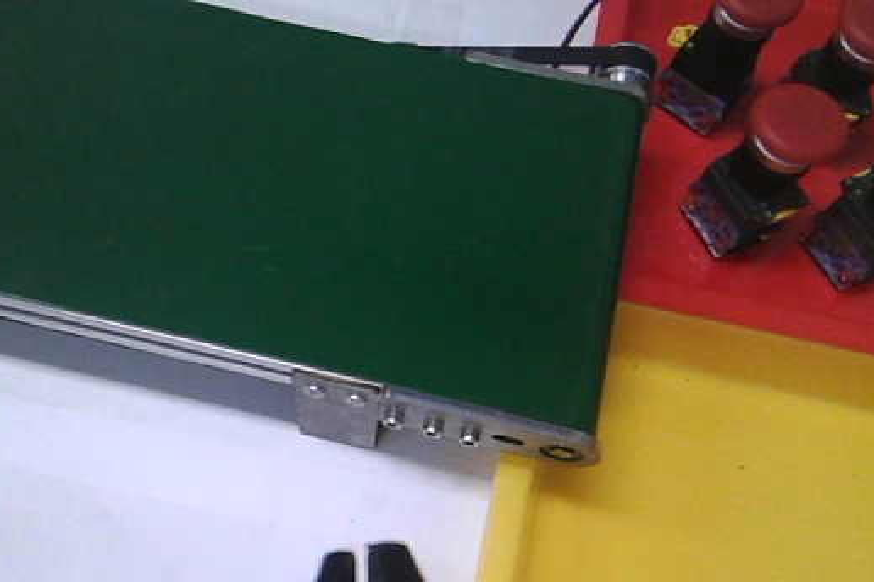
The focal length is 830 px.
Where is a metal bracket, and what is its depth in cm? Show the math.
Location: (336, 406)
Opposite edges: (295, 402), (379, 417)
Size in the image = sqrt((379 - 295)^2 + (417 - 402)^2) = 85 px
Physical size ≈ 3.4 cm
Depth = focal length * physical size / size in the image = 830 * 3.4 / 85 = 33.2 cm
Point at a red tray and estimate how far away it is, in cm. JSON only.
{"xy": [773, 288], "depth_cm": 39.0}
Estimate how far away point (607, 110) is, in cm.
34.1
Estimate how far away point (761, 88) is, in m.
0.429
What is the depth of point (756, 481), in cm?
35.7
